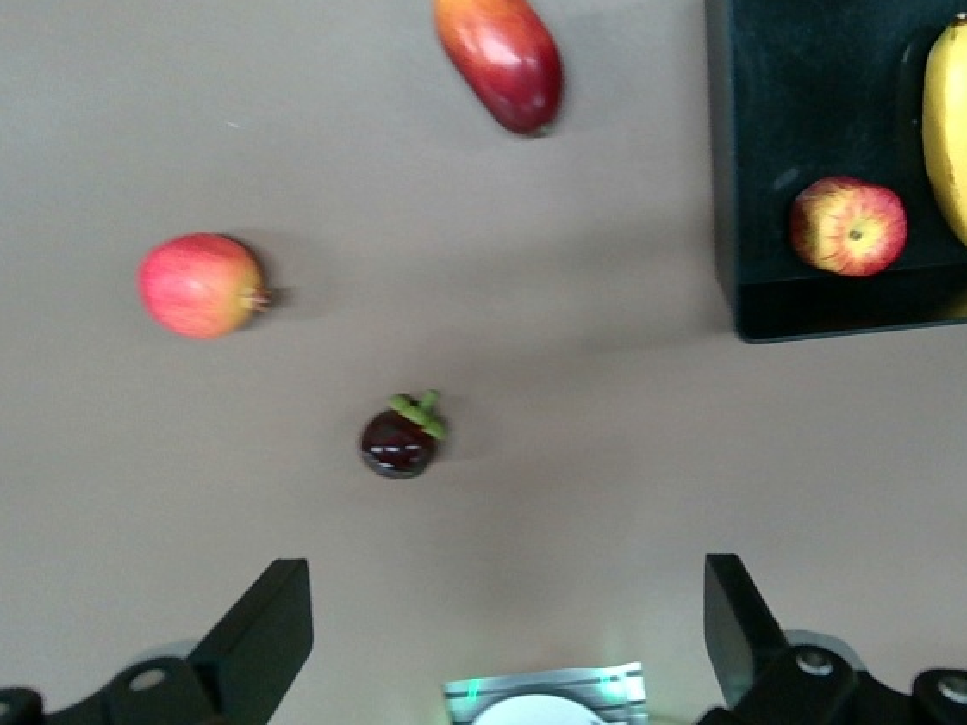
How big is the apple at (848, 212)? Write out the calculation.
Actual span: about 6.7 cm
Edges: (848, 178), (848, 276)
Span in the image = 276 - 178 = 98 px
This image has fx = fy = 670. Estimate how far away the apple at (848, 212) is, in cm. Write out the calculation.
Distance = focal length * actual span / span in the image = 670 * 6.7 / 98 = 45.8 cm
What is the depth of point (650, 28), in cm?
46.6
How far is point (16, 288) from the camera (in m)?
0.531
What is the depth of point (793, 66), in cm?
47.3
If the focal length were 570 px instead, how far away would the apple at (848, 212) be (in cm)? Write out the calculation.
Distance = focal length * actual span / span in the image = 570 * 6.7 / 98 = 39.0 cm
